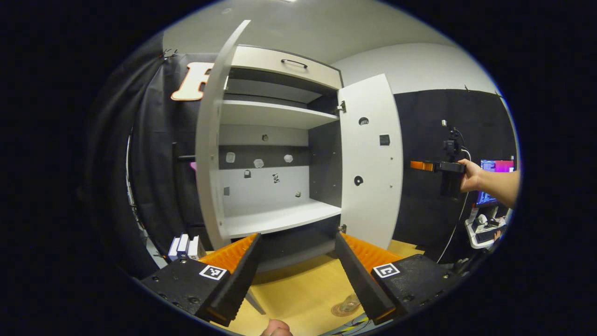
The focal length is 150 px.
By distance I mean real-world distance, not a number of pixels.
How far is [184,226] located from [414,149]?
1.793m

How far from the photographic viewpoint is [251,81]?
47.2 centimetres

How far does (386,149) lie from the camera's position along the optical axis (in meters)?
0.403

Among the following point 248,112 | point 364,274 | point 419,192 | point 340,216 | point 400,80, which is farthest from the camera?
point 400,80

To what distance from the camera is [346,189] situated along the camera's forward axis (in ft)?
1.855

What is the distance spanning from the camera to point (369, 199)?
46.6 centimetres

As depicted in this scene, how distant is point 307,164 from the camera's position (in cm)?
80.7

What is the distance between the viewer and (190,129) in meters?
0.527

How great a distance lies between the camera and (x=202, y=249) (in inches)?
18.02

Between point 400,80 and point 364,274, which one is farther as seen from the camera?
point 400,80

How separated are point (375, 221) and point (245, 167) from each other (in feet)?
1.928

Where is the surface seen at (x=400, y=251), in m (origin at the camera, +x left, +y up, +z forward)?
(-0.558, -0.495, 0.547)

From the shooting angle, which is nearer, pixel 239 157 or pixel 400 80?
pixel 239 157

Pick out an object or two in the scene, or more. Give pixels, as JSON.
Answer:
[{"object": "round coaster", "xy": [337, 311]}]

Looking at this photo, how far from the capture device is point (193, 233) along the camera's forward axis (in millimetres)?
554

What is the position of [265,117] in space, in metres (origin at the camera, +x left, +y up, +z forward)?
(0.131, 0.245, 0.560)

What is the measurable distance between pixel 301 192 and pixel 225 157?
443 mm

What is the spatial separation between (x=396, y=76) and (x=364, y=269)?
240.0 cm
